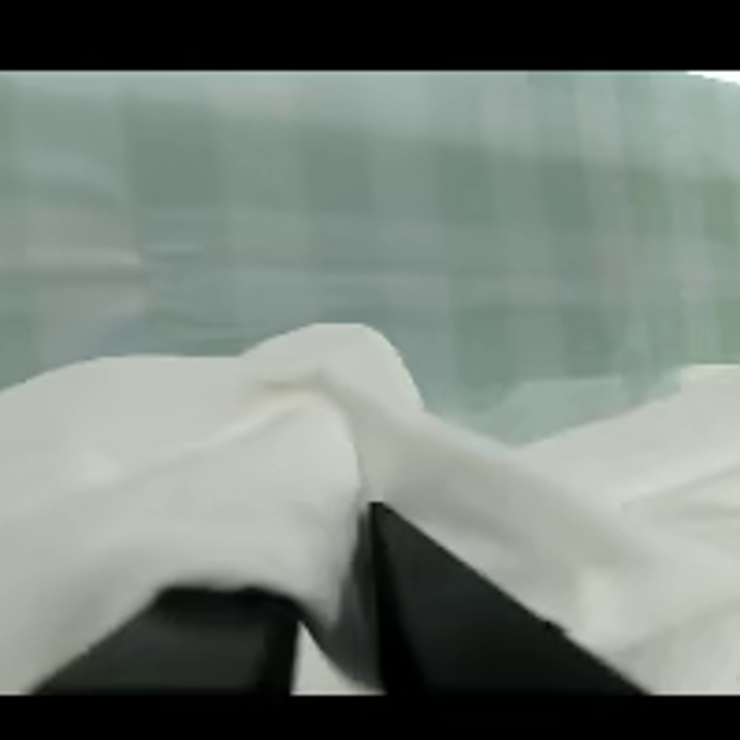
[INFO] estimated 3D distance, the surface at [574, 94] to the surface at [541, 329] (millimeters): 143
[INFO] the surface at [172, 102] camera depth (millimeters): 347
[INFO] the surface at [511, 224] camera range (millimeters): 458
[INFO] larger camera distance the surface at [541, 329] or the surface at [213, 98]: surface at [541, 329]
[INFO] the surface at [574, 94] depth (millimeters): 506
